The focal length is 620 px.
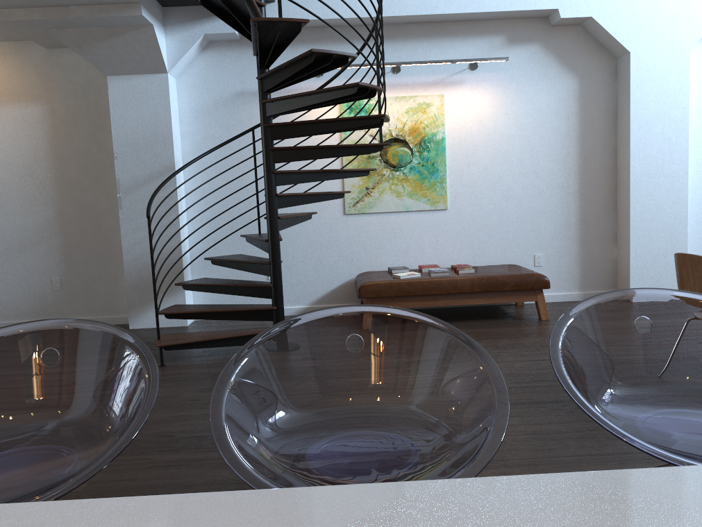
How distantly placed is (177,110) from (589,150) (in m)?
4.35

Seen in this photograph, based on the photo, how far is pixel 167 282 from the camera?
6.30 meters

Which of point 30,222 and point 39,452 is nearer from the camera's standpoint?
point 39,452

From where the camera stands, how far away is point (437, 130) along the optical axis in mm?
6472

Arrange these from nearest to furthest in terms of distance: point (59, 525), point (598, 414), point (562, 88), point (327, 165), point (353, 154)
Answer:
point (59, 525) < point (598, 414) < point (353, 154) < point (327, 165) < point (562, 88)

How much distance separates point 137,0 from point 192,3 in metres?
0.80

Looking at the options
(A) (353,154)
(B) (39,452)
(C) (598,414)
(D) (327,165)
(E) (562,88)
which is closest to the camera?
(C) (598,414)

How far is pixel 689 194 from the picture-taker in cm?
661

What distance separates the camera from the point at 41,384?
4.29 feet

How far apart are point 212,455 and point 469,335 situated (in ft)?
9.47

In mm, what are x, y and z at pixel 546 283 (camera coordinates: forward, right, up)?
(5752, 1830, -188)

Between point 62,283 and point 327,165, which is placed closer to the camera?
point 327,165

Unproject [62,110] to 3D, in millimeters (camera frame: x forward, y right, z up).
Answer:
(6390, -2988, 1584)

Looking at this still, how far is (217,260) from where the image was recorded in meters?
5.63

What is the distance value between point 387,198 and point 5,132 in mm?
4027

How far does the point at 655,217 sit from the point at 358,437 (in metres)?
6.06

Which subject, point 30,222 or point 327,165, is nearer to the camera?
point 327,165

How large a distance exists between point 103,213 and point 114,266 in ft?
1.87

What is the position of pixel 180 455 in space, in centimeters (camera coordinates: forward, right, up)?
(309, -85, -96)

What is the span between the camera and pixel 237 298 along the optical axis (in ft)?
21.8

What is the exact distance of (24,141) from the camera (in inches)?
253

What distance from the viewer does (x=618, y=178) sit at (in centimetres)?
654

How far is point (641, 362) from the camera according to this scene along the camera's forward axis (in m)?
1.33
